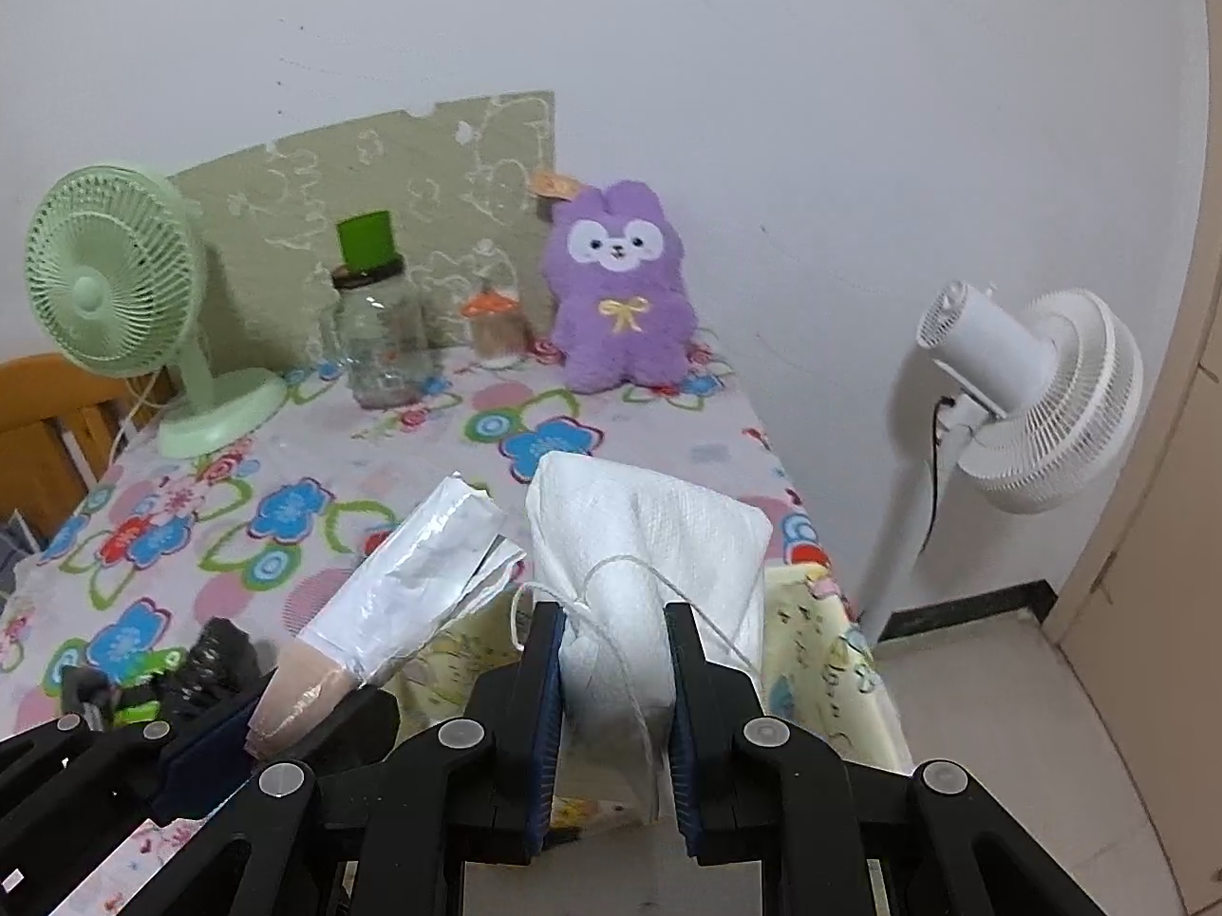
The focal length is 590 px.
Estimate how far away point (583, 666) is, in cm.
10.9
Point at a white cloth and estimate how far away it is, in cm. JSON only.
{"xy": [592, 511], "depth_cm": 13.9}
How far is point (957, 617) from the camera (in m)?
1.13
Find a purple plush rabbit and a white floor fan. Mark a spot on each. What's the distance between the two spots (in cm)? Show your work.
Purple plush rabbit: pixel (612, 253), depth ≈ 51.8 cm
White floor fan: pixel (1044, 412), depth ≈ 50.2 cm
Gap across the image ≈ 48.6 cm
Depth gap = 51.8 - 50.2 = 1.6 cm
Total distance = sqrt(gap across the image^2 + depth gap^2) = sqrt(48.6^2 + 1.6^2) = 48.6 cm
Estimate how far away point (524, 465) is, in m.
0.45
